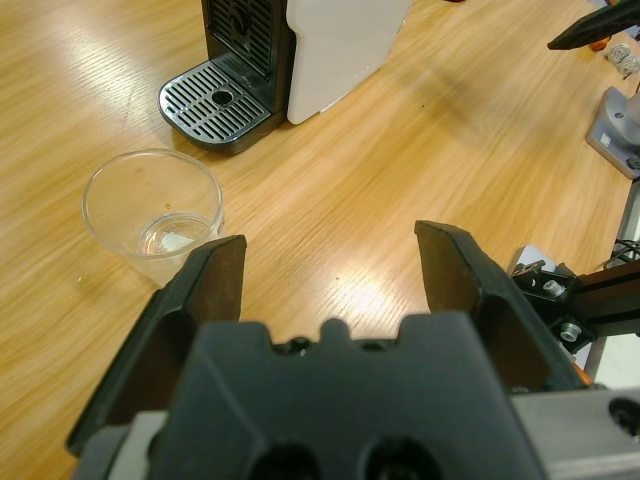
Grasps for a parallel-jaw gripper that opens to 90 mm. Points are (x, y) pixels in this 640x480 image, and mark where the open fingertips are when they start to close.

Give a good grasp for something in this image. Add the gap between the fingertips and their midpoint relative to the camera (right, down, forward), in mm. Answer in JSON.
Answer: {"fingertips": [[86, 237], [226, 185]], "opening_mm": 90, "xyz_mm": [-108, -33, 194]}

